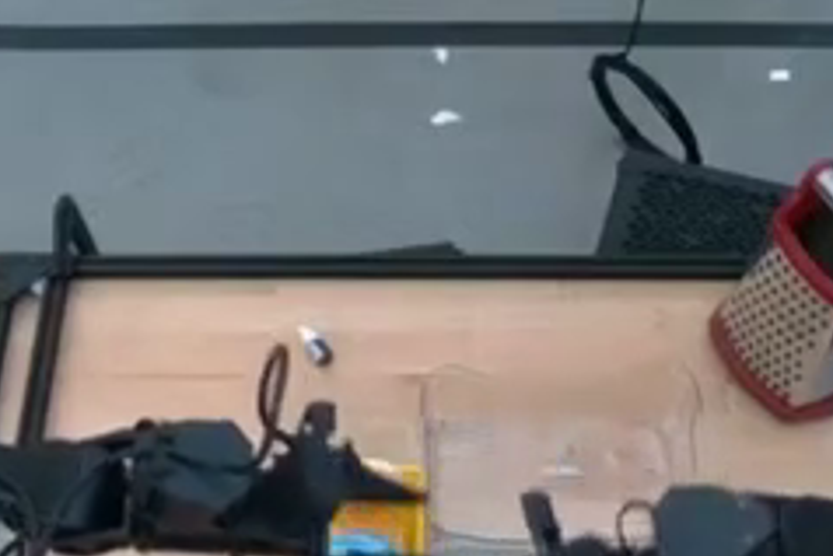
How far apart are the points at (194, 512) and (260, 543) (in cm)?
8.5
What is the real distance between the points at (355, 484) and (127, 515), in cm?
17.6
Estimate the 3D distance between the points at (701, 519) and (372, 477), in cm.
25.1
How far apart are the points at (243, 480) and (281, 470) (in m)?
0.035
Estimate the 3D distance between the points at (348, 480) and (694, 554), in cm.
26.6
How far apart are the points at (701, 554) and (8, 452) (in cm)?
45.9
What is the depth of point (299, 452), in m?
0.760
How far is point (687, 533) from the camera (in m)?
0.715
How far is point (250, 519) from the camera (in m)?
0.776
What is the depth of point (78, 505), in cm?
74.7
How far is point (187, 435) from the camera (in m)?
0.713
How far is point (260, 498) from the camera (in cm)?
78.7
